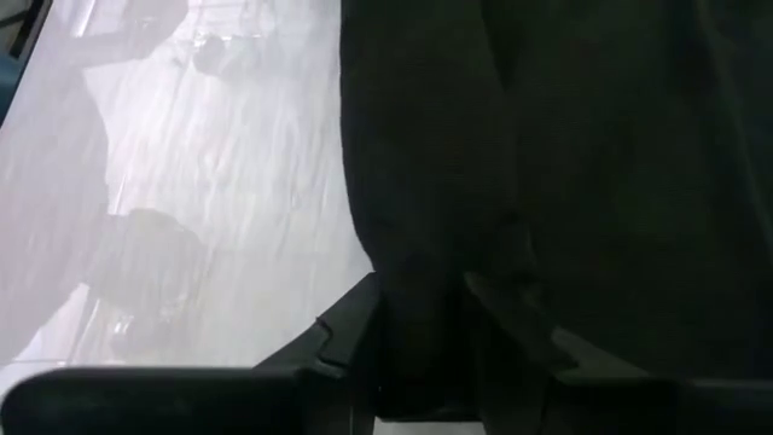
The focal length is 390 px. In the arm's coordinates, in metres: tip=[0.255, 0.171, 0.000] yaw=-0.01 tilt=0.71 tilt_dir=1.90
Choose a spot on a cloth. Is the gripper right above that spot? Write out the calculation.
Cloth: at (422, 301)
Spot straight below the gripper: (425, 285)
Error right in the image ≈ 0.000 m
Error up in the image ≈ -0.004 m
Image right, in the arm's axes = (cos(yaw), sin(yaw)) = (cos(-0.01), sin(-0.01)) = (1.000, -0.010)
Image up, in the arm's axes = (-sin(yaw), cos(yaw)) = (0.010, 1.000)
Move = error right * image right + error up * image up = 0.000 * (1.000, -0.010) + (-0.004) * (0.010, 1.000) = (0.000, -0.004) m
Goal = tip + move = (0.255, 0.171) + (0.000, -0.004) = (0.255, 0.167) m
Length of the move = sqrt(0.000^2 + (-0.004)^2) = 0.004 m
Lined up (within 0.02 m)? 0.004 < 0.02, so yes
